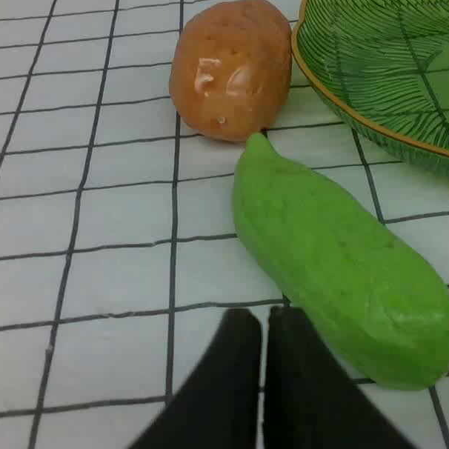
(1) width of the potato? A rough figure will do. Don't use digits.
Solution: six centimetres
